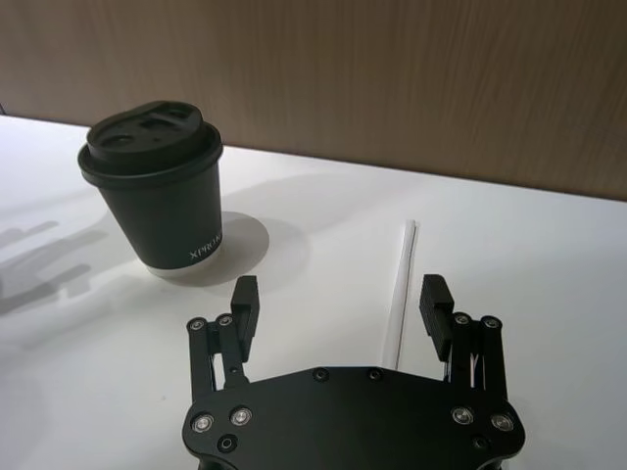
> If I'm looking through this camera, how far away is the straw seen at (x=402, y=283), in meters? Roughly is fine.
~0.29 meters
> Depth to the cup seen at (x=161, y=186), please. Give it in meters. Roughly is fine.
~0.23 meters
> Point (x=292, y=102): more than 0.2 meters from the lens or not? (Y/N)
Y
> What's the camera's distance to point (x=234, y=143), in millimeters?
~455 millimeters
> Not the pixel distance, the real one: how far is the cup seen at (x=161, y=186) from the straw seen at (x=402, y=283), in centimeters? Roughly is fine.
~18 centimeters
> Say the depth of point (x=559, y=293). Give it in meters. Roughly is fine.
~0.29 meters
